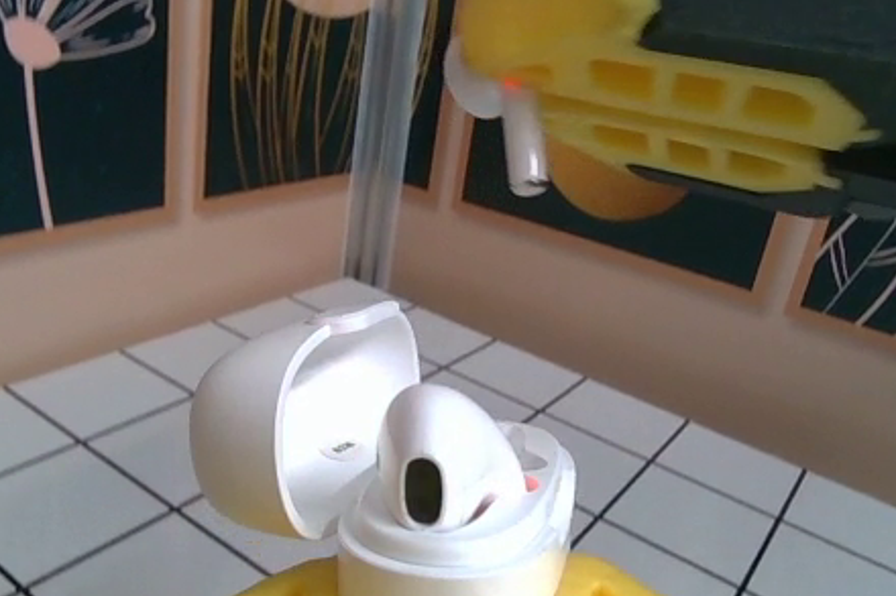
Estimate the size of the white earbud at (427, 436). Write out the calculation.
Physical size: about 1.4 cm
Edge pixels: (402, 390), (473, 518)
Size in the image = sqrt((473 - 402)^2 + (518 - 390)^2) = 146 px
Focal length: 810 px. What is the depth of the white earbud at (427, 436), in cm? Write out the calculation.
Depth = focal length * physical size / size in the image = 810 * 1.4 / 146 = 7.8 cm
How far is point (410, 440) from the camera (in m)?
0.07
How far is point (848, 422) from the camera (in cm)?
69.1
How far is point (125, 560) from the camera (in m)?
0.45
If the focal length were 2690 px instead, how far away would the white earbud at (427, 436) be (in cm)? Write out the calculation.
Depth = focal length * physical size / size in the image = 2690 * 1.4 / 146 = 25.8 cm
